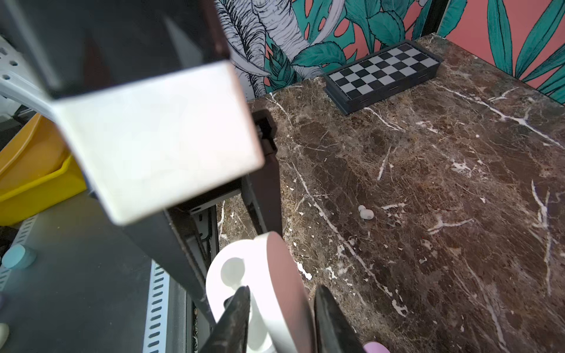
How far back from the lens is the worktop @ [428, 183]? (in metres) 0.354 metres
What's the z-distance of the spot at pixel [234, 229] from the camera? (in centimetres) 37.9 centimetres
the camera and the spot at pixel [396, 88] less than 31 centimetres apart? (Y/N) N
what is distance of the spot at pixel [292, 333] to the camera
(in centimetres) 7.2 centimetres
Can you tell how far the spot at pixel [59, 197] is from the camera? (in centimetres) 48.4 centimetres
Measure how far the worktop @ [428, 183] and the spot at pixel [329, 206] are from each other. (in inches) 7.1 inches
